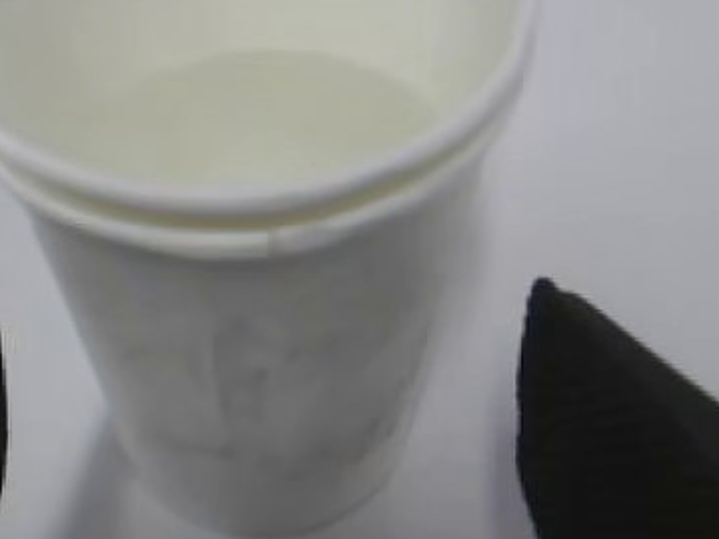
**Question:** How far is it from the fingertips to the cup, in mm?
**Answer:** approximately 57 mm

